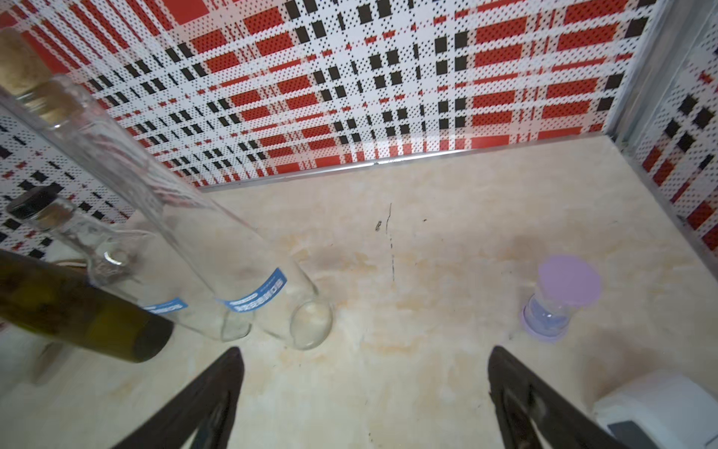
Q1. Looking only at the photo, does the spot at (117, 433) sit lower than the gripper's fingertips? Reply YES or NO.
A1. YES

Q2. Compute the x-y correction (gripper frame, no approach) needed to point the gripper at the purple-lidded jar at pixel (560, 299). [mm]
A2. right 166, down 62

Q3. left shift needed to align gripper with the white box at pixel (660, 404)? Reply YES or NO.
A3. NO

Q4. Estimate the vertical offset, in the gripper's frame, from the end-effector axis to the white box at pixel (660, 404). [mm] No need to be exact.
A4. down 96

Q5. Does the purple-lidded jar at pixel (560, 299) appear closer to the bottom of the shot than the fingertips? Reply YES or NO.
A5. NO

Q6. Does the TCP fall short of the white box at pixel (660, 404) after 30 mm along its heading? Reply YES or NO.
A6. YES

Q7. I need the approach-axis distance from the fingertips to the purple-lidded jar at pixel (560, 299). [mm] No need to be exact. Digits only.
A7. 101

